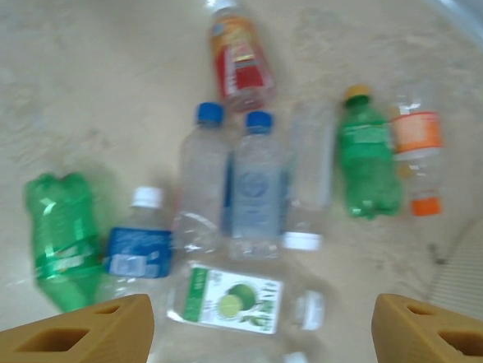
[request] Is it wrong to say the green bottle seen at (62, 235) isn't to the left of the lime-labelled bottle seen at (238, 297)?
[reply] yes
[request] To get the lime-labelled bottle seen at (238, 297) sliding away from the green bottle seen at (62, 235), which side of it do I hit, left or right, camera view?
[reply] left
